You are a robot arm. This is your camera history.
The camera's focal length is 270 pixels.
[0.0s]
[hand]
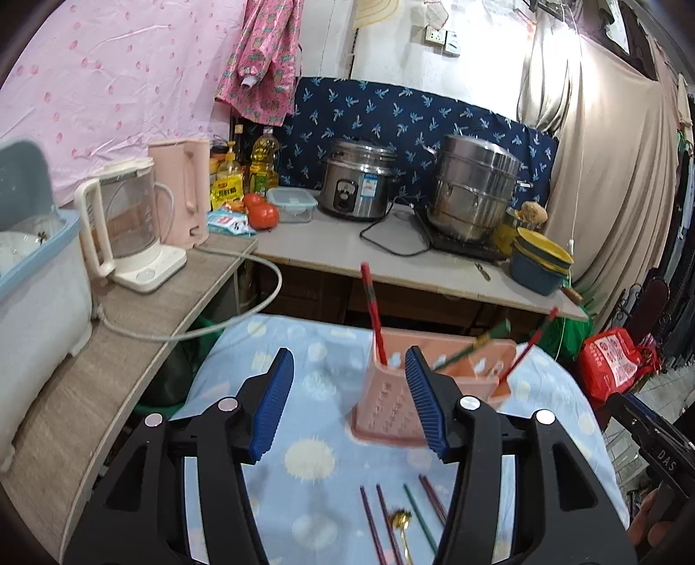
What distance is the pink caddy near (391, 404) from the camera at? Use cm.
approximately 26.3 cm
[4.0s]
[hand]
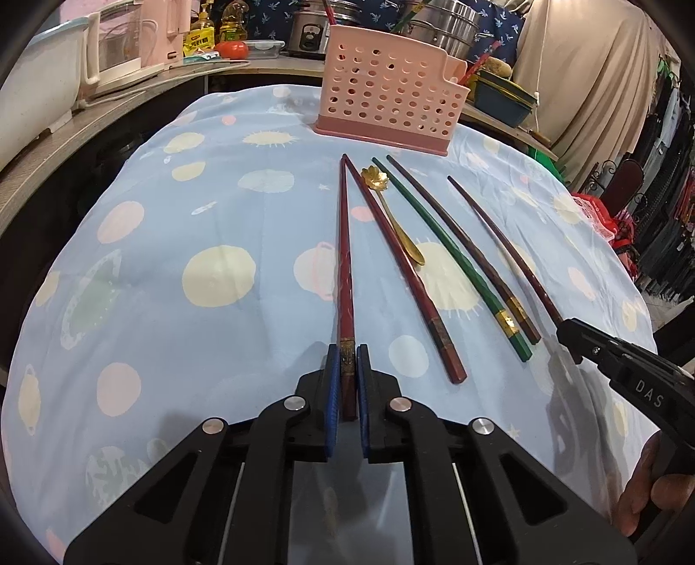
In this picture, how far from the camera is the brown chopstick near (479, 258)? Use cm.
approximately 19.4 cm
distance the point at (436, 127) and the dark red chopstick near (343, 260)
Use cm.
approximately 25.6 cm
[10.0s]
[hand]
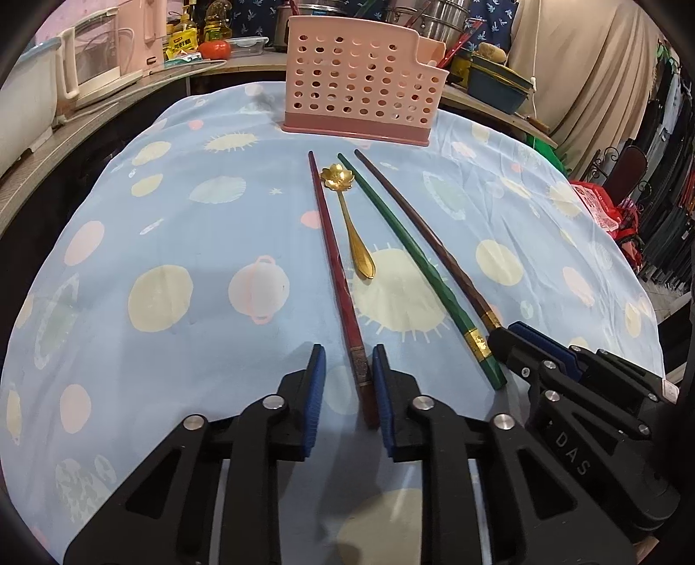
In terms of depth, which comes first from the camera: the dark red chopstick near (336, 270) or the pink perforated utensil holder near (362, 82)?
the dark red chopstick
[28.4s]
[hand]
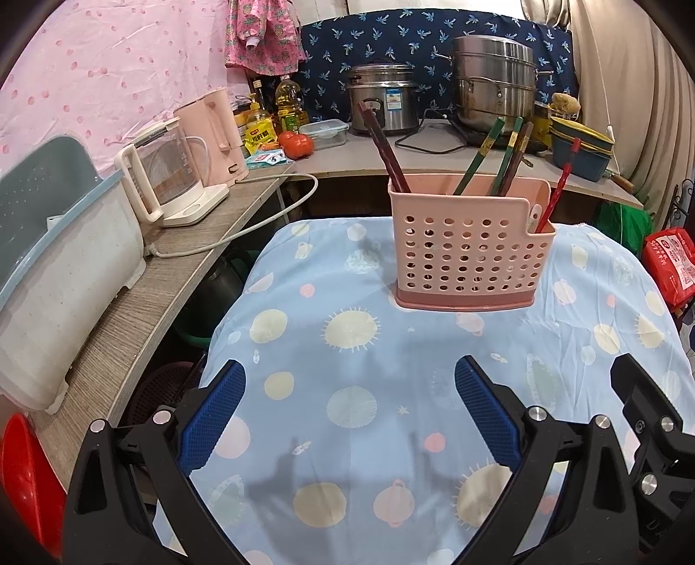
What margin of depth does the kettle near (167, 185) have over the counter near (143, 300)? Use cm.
approximately 11.6 cm
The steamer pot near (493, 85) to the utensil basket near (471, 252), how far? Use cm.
approximately 64.2 cm
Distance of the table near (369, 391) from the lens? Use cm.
approximately 24.7 cm
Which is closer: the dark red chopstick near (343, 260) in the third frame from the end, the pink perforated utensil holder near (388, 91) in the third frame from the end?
the dark red chopstick
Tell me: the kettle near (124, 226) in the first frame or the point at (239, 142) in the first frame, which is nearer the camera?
the kettle near (124, 226) in the first frame
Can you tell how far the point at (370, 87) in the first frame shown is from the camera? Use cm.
approximately 85.0 cm
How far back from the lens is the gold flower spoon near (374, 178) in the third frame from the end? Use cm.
approximately 22.7 cm
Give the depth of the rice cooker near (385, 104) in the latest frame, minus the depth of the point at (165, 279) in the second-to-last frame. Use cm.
57.4 cm
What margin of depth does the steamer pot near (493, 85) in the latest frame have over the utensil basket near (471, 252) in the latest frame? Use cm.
approximately 25.9 cm
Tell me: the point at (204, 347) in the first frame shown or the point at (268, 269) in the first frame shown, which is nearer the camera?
the point at (204, 347) in the first frame shown
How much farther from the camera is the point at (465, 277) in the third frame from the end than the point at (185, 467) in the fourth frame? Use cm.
13.2 cm
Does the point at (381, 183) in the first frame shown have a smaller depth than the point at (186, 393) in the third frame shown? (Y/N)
N
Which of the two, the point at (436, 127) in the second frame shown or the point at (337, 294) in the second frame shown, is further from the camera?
the point at (436, 127) in the second frame shown
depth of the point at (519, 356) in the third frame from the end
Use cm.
approximately 14.6 cm
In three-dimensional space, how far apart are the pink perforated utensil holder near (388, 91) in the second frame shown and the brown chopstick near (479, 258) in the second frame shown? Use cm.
approximately 22.1 cm
